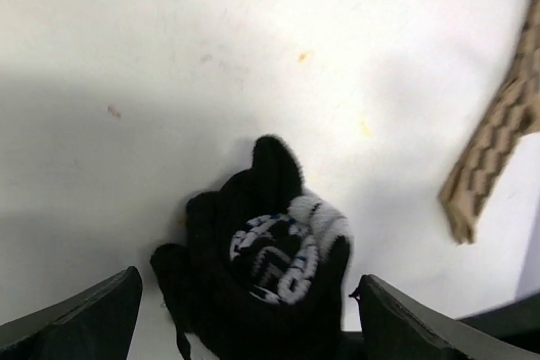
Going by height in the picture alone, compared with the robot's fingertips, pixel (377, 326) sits lower.
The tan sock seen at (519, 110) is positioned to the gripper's right.
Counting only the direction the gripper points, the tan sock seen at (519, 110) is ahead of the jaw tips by 27 centimeters.
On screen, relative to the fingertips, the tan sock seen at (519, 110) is higher.
